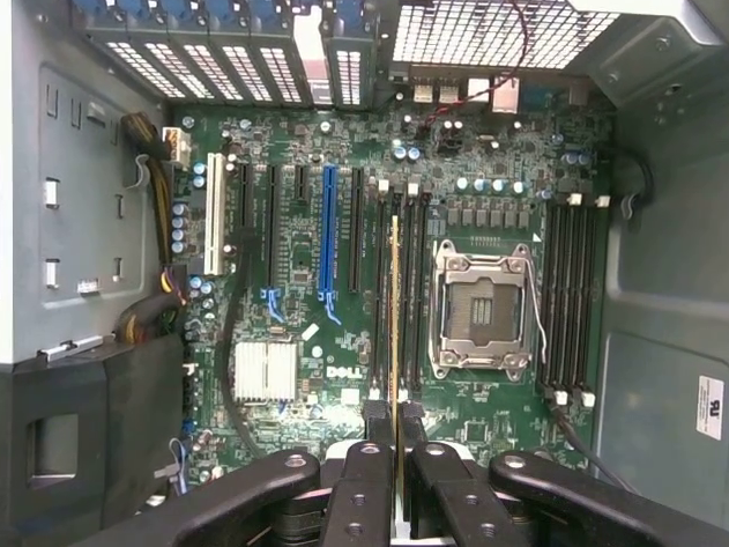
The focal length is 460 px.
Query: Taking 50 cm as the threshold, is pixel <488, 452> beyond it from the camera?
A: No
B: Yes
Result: A: No
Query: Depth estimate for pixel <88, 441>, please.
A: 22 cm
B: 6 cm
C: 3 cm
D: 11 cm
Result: A: 22 cm
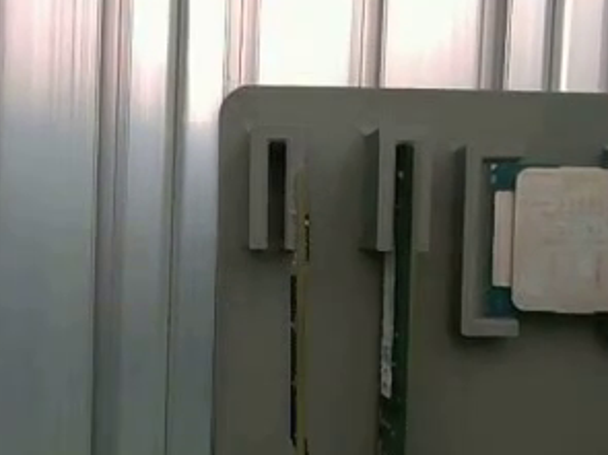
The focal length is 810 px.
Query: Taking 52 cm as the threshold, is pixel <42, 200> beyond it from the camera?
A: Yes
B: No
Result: B: No
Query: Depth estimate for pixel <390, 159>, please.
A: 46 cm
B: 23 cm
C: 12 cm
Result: B: 23 cm
